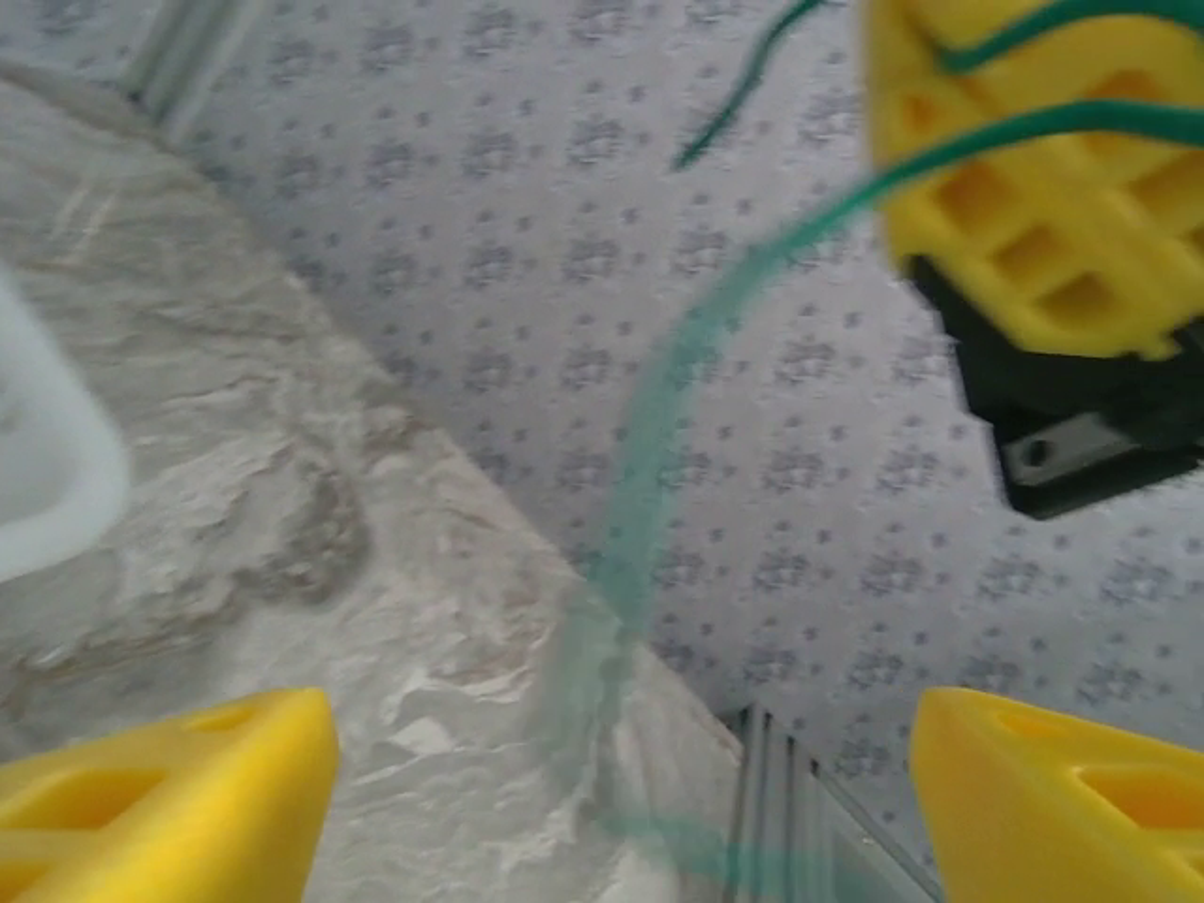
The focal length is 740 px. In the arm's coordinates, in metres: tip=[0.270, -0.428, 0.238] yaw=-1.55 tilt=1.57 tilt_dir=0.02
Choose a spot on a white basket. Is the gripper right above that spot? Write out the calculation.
White basket: at (64, 465)
Spot straight below the gripper: below the picture
Gap right in the picture: about -0.100 m
Gap up in the picture: about 0.110 m
Picture right, in the arm's axes = (cos(yaw), sin(yaw)) = (cos(-1.55), sin(-1.55)) = (0.021, -1.000)
Picture up, in the arm's axes = (-sin(yaw), cos(yaw)) = (1.000, 0.021)
Move = gap right * picture right + gap up * picture up = -0.100 * (0.021, -1.000) + 0.110 * (1.000, 0.021) = (0.108, 0.102) m
New position = tip + move = (0.270, -0.428) + (0.108, 0.102) = (0.378, -0.326) m
Distance to move = sqrt(0.108^2 + 0.102^2) = 0.149 m
Lined up (within 0.02 m)? 0.149 >= 0.02, so no
